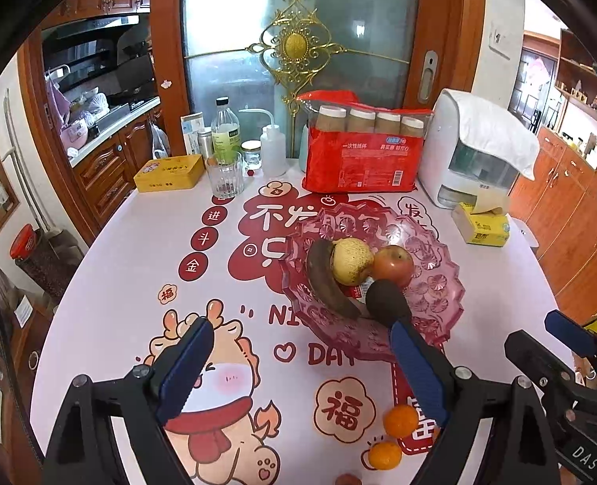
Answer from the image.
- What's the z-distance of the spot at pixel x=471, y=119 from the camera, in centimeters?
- 35.5 cm.
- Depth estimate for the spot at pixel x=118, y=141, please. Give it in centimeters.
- 113.9 cm.
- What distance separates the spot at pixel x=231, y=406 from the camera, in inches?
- 9.7 in.
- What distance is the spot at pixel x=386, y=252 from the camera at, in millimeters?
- 351 mm.
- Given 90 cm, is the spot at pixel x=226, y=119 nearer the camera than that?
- Yes.
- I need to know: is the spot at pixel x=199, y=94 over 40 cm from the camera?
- Yes.
